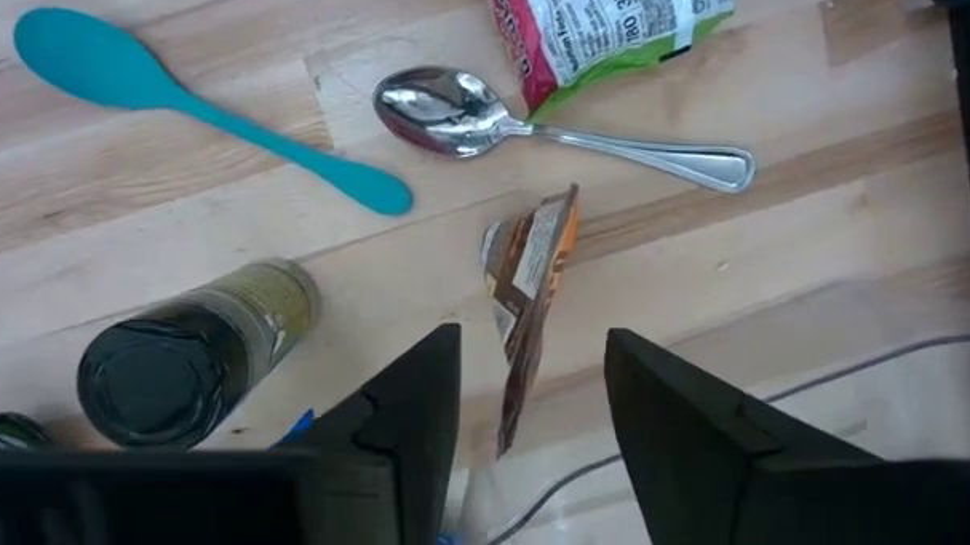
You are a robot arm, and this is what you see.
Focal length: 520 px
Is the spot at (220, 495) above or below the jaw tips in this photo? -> Below.
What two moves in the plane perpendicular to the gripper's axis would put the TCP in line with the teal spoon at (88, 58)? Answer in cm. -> 18.8cm to the left and 6.0cm up.
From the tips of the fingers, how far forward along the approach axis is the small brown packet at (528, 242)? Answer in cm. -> 10.3cm.
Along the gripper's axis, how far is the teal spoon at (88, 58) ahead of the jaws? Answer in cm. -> 14.8cm.
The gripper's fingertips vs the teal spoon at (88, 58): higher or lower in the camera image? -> Lower.
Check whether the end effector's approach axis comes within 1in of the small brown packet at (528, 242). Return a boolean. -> True
